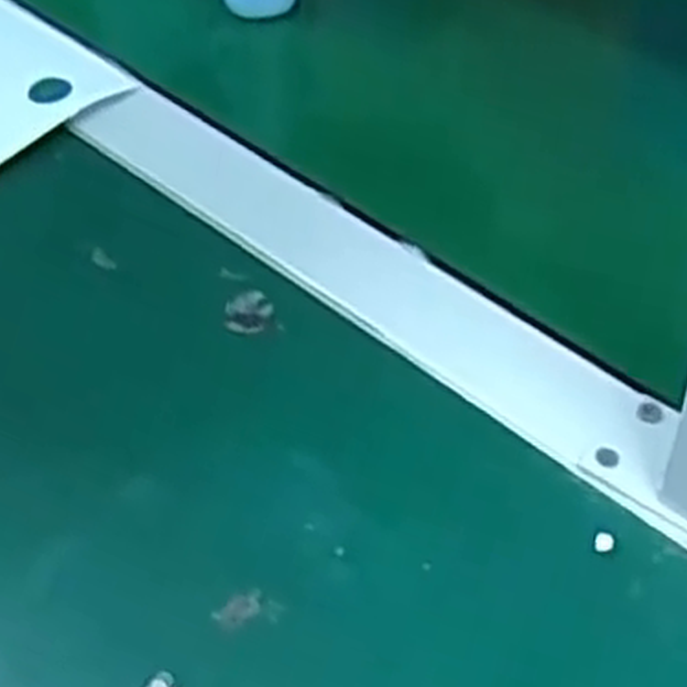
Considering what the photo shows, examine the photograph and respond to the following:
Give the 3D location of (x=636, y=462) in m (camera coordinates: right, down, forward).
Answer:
(0.096, 0.039, 0.398)

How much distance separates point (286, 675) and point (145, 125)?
274mm

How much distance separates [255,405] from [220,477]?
0.108ft

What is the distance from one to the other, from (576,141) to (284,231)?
0.809 feet

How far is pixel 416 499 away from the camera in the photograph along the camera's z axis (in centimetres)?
39.5

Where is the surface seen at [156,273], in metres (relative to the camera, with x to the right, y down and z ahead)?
(-0.072, -0.027, 0.468)

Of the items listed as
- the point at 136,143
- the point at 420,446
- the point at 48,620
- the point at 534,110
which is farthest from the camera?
the point at 534,110

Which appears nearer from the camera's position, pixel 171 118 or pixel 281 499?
pixel 281 499

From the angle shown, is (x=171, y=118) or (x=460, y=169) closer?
(x=171, y=118)

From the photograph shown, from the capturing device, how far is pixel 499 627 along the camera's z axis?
36.4 cm

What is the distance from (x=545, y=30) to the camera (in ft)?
2.150

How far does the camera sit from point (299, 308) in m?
0.455

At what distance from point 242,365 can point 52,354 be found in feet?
0.231

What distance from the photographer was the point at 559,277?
0.686 metres

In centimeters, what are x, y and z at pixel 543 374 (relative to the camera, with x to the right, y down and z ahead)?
(7.1, 1.1, 42.9)

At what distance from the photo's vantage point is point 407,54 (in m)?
0.653

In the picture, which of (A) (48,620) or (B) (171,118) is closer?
(A) (48,620)

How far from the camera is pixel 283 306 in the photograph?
456 mm

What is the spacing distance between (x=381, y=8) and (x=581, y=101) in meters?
0.120

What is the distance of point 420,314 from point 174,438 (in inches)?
4.18

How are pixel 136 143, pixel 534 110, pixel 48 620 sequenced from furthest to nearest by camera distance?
pixel 534 110 > pixel 136 143 > pixel 48 620

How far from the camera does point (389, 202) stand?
0.675m

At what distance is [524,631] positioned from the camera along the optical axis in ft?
1.191
